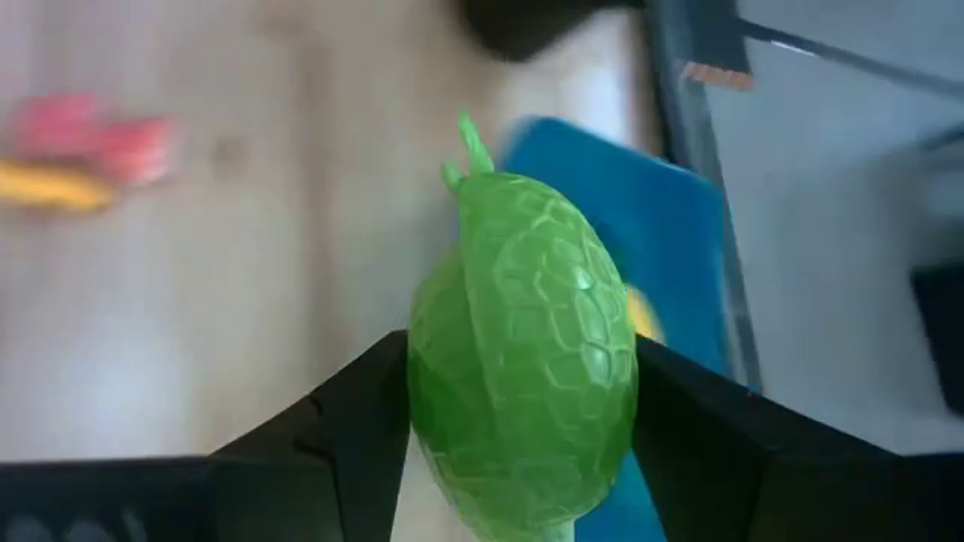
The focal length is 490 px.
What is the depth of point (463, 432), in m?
0.08
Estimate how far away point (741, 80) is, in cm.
173.9
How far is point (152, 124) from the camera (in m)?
0.20
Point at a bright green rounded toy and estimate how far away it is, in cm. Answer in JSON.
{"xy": [520, 336], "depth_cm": 7.6}
